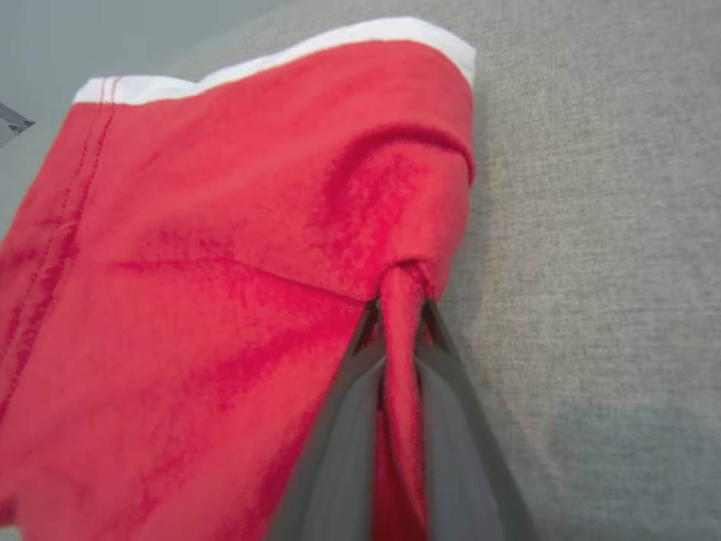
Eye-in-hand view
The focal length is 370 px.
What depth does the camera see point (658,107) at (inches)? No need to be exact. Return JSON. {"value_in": 4}
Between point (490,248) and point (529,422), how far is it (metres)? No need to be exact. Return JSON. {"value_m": 0.05}
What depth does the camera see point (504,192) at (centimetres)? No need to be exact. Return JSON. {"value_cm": 11}
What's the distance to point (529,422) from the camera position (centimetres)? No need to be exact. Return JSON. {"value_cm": 9}
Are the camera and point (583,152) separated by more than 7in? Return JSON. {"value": false}
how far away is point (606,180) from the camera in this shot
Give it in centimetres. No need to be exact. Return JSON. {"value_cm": 10}
